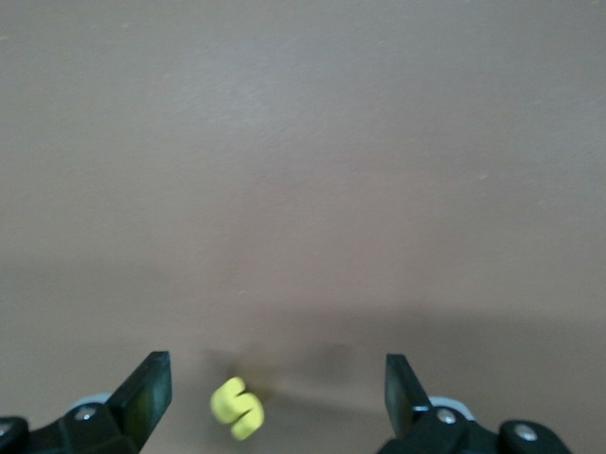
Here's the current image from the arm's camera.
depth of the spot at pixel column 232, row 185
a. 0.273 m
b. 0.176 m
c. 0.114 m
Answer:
b
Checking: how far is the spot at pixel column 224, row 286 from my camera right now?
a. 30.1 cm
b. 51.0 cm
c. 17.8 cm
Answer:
c
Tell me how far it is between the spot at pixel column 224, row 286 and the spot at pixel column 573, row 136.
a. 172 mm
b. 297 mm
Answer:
a
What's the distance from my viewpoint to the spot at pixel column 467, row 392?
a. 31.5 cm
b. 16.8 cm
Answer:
b
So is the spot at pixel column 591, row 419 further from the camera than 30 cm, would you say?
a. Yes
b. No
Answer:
b
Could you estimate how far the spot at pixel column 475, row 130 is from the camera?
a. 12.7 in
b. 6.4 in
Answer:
b
